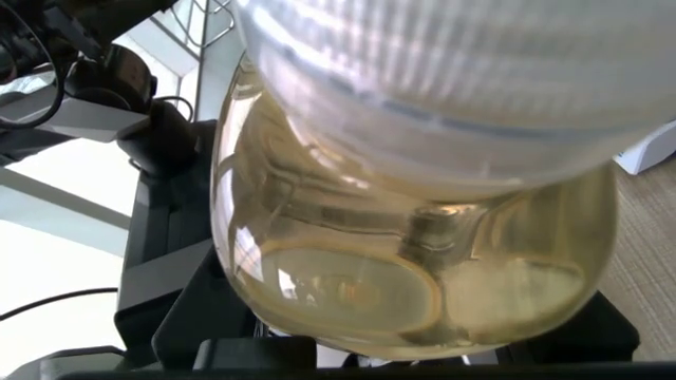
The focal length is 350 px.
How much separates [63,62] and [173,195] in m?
0.18

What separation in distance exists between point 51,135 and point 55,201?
5.258 feet

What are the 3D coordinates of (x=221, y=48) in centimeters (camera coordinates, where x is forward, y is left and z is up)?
(252.5, 85.6, 104.9)

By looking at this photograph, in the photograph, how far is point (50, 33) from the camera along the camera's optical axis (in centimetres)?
32.4

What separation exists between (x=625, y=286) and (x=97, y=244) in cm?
217.2

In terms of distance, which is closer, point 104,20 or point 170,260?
point 104,20

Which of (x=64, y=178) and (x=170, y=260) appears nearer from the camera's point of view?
(x=170, y=260)

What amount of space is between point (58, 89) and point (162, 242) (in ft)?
0.65

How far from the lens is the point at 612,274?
0.28m

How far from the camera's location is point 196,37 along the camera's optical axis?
2.78 metres

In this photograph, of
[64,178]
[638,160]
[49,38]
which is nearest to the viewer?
[638,160]

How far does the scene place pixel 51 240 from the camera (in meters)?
1.65

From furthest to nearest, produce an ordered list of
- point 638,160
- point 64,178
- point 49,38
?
point 64,178 > point 49,38 > point 638,160

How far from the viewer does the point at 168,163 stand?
459 mm

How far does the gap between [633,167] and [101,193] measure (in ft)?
7.11

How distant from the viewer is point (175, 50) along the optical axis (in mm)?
2518

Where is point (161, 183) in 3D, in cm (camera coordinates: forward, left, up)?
(46.9, 24.1, 1.0)

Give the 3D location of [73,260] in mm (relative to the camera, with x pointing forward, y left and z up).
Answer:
(1673, 1295, -343)

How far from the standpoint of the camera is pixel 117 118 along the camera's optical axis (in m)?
0.41

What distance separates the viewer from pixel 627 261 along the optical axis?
0.28m

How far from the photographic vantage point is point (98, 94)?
0.39 m

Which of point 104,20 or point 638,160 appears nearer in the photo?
point 638,160
